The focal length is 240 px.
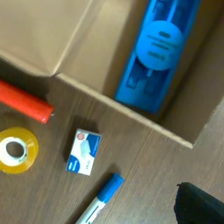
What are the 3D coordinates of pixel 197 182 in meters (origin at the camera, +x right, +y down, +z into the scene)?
(0.110, 0.092, 0.333)

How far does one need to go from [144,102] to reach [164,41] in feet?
0.234

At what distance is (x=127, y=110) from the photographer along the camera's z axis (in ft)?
0.665

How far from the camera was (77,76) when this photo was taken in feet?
0.964

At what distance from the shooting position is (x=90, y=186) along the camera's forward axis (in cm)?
31.5

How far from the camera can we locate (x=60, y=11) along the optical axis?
0.608 feet

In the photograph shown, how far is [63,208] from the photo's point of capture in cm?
31.4

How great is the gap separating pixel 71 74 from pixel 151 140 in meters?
0.130

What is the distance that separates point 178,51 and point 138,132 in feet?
0.350

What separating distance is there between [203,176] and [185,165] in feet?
0.093

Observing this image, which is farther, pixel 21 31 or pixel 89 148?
pixel 89 148

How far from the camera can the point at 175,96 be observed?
0.306 meters

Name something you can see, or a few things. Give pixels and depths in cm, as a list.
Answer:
- red tube (8, 93): 25.2 cm

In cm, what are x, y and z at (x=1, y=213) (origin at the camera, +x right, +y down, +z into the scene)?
(-14.5, 13.3, 30.4)

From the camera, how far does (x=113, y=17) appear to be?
0.954 ft

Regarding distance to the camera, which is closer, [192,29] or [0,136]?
[0,136]

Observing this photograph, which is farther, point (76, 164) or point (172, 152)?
point (172, 152)

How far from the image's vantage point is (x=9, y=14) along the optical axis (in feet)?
0.604
